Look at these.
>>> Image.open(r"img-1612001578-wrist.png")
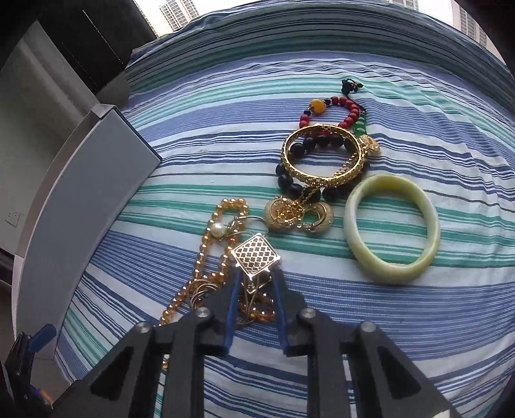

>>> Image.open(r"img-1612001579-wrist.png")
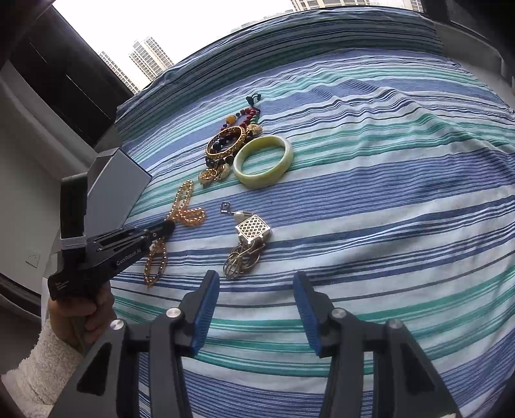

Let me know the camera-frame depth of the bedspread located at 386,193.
about 0.150 m
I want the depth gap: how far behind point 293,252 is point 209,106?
about 0.253 m
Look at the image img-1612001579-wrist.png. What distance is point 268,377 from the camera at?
about 0.123 m
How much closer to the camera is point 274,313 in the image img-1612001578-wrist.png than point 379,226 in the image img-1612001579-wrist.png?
0.026 m
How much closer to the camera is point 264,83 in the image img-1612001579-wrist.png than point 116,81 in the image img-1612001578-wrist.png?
0.068 m
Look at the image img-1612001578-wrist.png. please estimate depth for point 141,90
about 0.434 m
